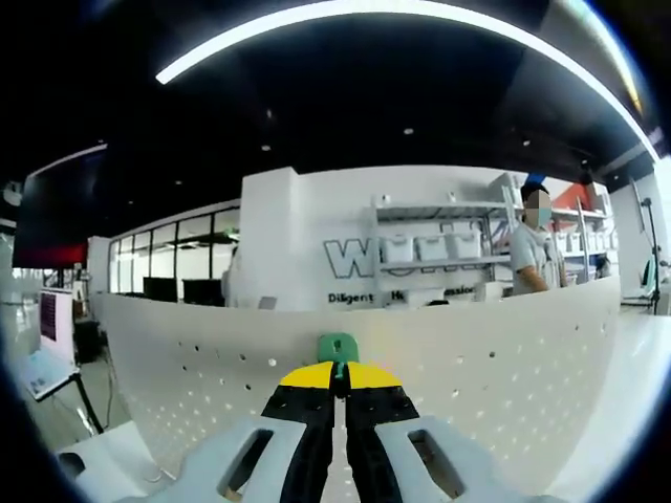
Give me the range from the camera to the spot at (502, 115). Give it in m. Its depth is about 1.524 m.
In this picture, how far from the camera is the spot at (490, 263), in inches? Somewhere near 88.5 in.
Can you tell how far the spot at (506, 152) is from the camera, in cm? Estimated at 208.1 cm.
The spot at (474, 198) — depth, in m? Approximately 2.457 m.
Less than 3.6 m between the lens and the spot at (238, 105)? Yes
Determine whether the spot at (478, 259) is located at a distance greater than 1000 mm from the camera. Yes
